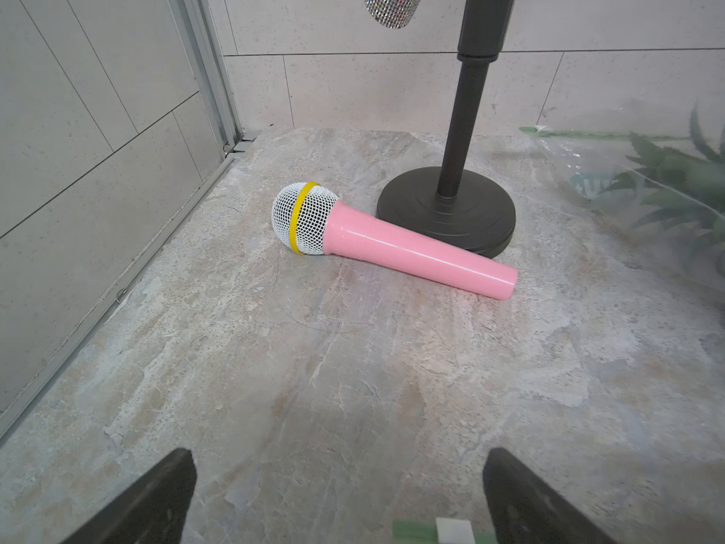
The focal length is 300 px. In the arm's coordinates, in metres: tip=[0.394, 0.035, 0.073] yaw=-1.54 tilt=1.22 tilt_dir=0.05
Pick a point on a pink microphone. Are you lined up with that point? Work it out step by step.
Pink microphone: pixel (321, 227)
Where the gripper would land, going straight down: (350, 497)
Offset right in the image ≈ -0.015 m
Offset up in the image ≈ 0.146 m
Image right, in the arm's axes = (cos(yaw), sin(yaw)) = (cos(-1.54), sin(-1.54)) = (0.031, -1.000)
Image up, in the arm's axes = (-sin(yaw), cos(yaw)) = (1.000, 0.031)
Move = offset right × image right + offset up × image up = -0.015 × (0.031, -1.000) + 0.146 × (1.000, 0.031) = (0.146, 0.020) m
Target = tip + move = (0.394, 0.035) + (0.146, 0.020) = (0.540, 0.055) m
Distance to move = √(0.146² + 0.020²) = 0.147 m
Lined up (within 0.02 m)? 0.147 ≥ 0.02, so no
